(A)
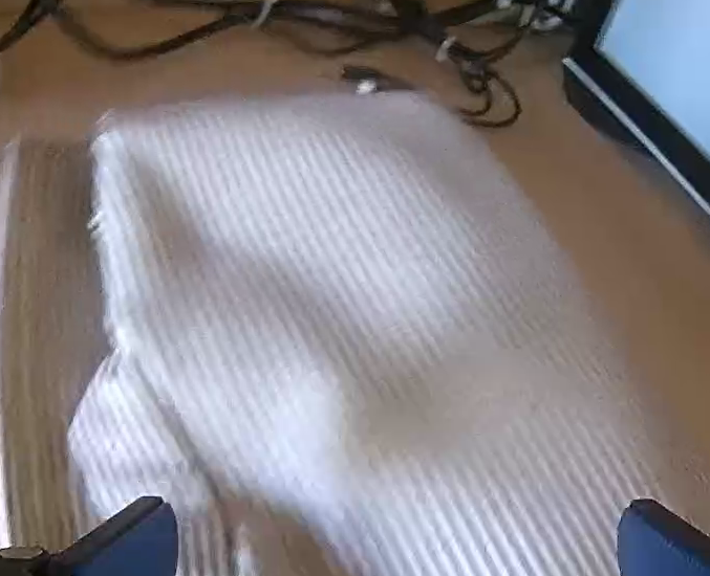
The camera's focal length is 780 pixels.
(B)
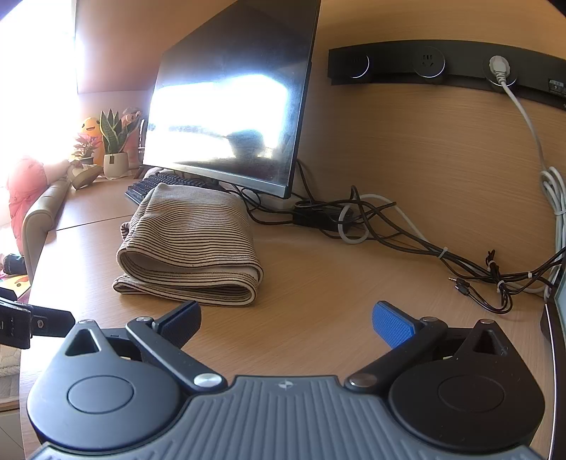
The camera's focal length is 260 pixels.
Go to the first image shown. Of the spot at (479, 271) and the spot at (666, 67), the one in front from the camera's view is the spot at (479, 271).
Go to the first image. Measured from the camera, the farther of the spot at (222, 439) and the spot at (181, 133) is the spot at (181, 133).
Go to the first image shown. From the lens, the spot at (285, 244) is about 22 cm away.
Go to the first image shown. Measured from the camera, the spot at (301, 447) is 20 cm away.
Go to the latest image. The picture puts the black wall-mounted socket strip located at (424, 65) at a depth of 32 cm.
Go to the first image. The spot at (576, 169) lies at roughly 41 cm from the camera.
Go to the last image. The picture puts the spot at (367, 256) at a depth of 40 cm.
